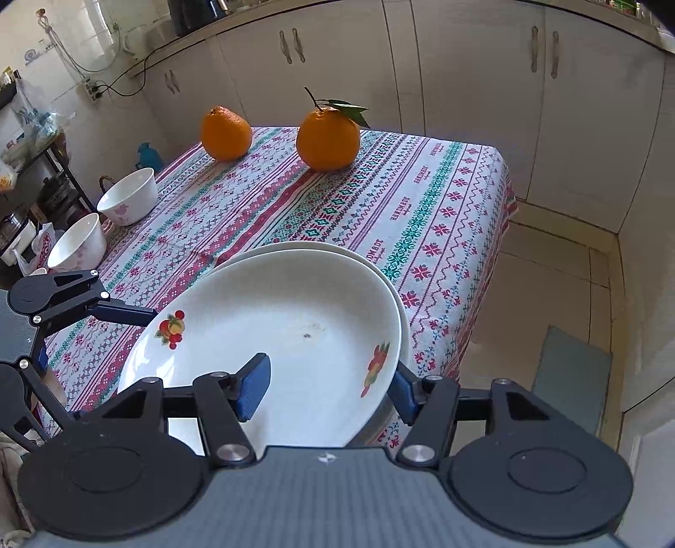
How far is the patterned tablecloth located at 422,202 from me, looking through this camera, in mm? 311 millimeters.
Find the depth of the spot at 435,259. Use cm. 25.8 centimeters.
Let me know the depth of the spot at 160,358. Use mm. 178 millimeters.
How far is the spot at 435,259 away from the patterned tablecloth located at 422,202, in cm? 8.5 centimeters.
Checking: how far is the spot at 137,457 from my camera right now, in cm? 4.8 centimeters.
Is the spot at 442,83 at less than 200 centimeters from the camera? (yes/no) Yes.
